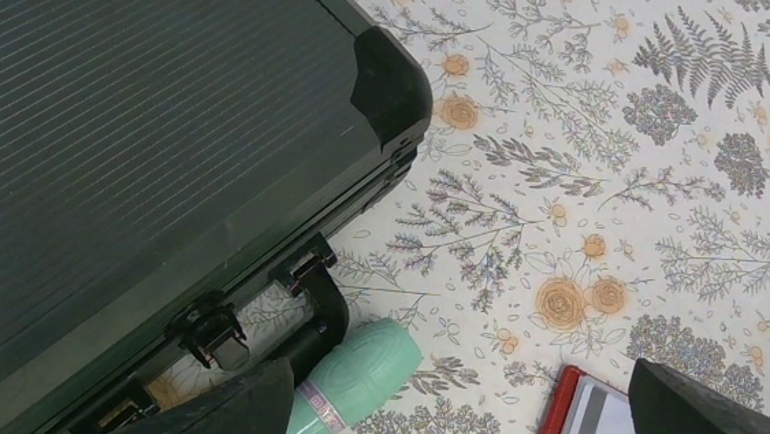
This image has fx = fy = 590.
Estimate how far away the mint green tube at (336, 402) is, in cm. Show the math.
True size ~ 3.8 cm
Opposite edges: (311, 374), (356, 423)
Size in the image = sqrt((356 - 311)**2 + (423 - 374)**2) = 67 px
Distance = focal length * true size / size in the image = 590 * 3.8 / 67 = 33.5 cm
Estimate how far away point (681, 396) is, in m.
0.117
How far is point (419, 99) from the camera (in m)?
0.304
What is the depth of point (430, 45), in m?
0.442
